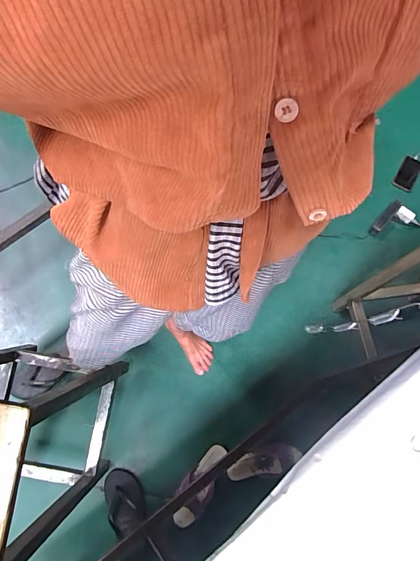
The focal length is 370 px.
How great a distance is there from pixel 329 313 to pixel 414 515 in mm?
914

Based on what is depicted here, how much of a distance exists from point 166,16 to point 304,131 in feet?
0.295

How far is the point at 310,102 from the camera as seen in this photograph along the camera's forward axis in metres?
0.182

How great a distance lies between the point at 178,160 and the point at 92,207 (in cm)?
15.8

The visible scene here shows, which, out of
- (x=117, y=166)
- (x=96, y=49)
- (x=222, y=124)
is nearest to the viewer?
(x=96, y=49)

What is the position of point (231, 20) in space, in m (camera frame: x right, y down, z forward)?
(0.008, -0.100, 0.142)

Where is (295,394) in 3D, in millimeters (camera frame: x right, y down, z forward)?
(257, 342, 1108)

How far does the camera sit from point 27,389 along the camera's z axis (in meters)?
1.101

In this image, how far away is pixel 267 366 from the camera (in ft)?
3.865

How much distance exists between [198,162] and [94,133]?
77mm

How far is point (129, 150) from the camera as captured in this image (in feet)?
0.704

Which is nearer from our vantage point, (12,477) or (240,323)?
(12,477)

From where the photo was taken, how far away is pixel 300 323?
1240mm

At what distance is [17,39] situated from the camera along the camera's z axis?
0.143 m

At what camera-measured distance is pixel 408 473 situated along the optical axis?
1.258 ft

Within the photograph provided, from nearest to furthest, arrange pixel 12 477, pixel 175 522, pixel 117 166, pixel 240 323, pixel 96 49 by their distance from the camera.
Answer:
pixel 96 49, pixel 117 166, pixel 12 477, pixel 240 323, pixel 175 522

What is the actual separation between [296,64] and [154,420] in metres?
1.091

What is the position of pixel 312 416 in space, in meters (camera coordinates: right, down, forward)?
(0.292, 0.389, 1.055)

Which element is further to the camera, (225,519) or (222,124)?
(225,519)

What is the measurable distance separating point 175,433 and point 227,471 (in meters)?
0.186

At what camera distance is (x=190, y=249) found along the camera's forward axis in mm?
341

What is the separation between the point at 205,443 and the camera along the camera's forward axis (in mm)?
1092

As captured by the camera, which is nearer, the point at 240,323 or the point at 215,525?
the point at 240,323
